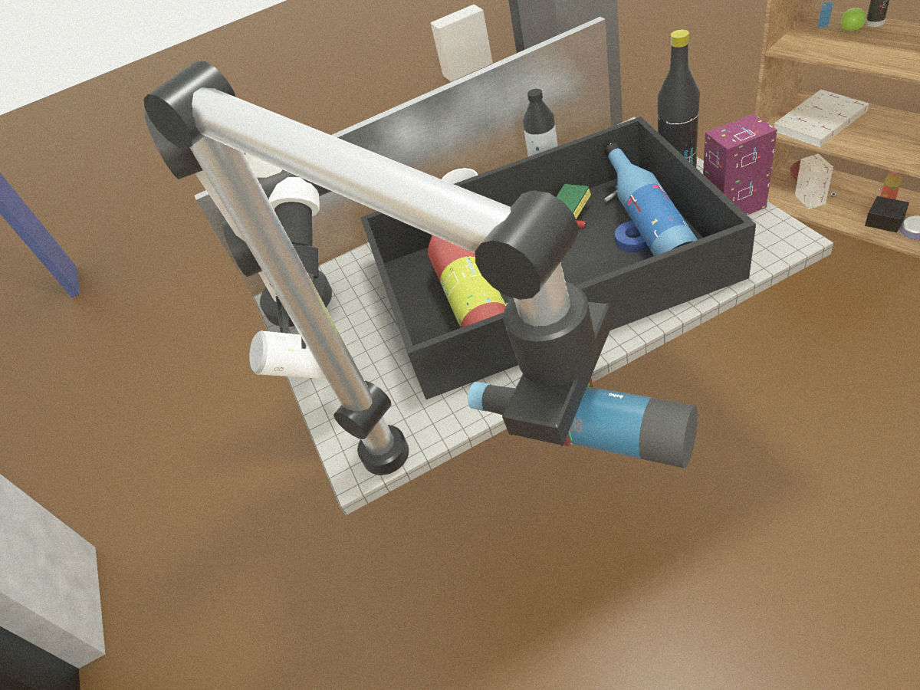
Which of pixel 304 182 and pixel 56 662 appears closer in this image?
pixel 304 182

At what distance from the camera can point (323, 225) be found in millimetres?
1570

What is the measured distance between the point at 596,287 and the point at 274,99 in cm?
331.9

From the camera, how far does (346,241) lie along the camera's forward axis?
1.622m

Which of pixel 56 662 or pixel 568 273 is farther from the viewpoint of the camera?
pixel 56 662

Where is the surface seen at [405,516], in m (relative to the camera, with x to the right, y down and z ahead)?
(-0.153, 0.477, 1.932)

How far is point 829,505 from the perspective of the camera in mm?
1703

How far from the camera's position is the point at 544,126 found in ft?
4.703

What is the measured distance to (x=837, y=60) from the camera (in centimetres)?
197.7

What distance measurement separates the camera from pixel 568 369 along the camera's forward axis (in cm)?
60.4

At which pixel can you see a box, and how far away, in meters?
(741, 161), 1.219 meters

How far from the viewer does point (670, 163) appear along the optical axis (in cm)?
131.6

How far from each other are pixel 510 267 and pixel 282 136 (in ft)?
0.814

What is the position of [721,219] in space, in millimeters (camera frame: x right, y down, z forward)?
(453, -218, 1203)

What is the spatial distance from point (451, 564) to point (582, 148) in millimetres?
1085

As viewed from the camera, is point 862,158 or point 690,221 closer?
point 690,221

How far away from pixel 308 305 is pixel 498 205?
14.89 inches

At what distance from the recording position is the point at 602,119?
1733 mm
